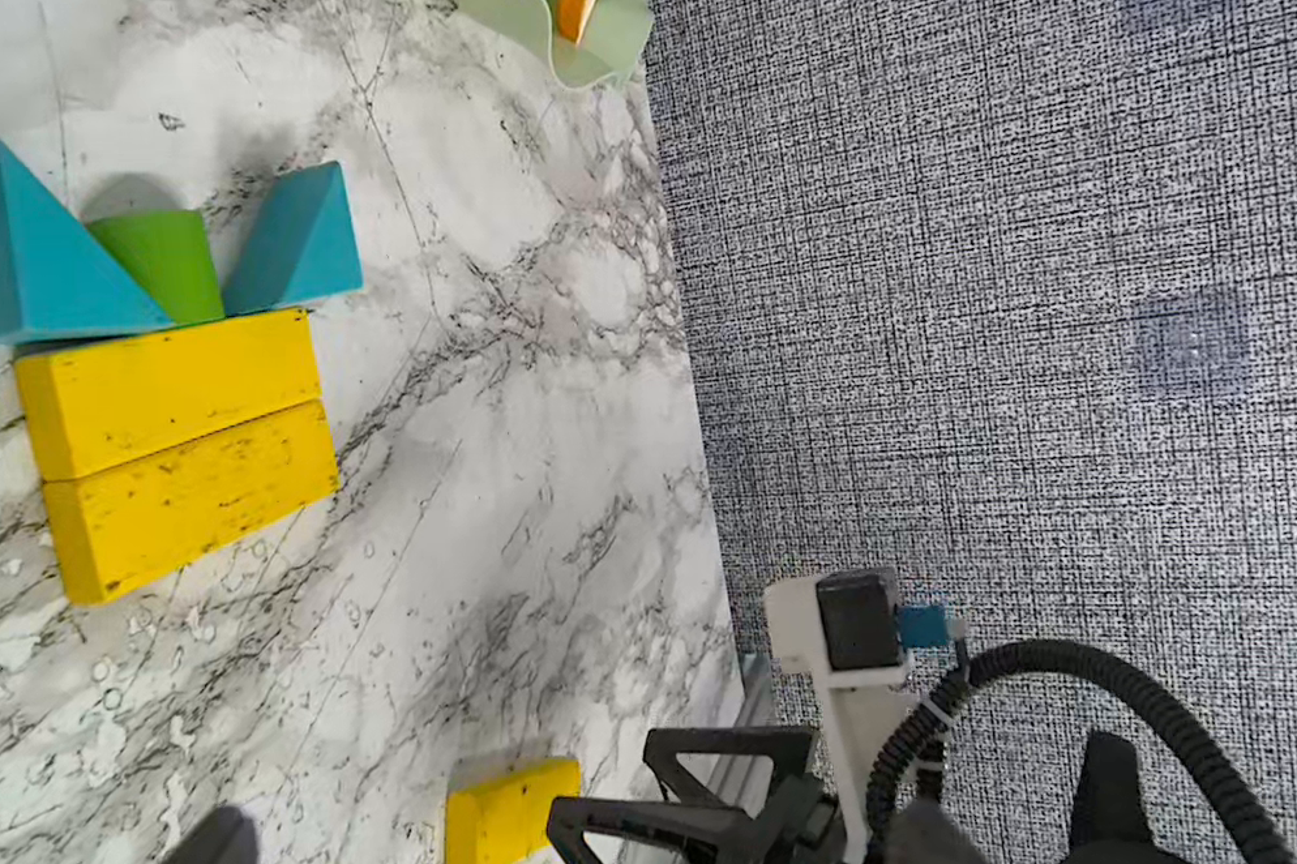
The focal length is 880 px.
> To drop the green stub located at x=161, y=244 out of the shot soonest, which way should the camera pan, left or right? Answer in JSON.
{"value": "right"}
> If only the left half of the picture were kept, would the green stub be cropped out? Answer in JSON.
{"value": "no"}
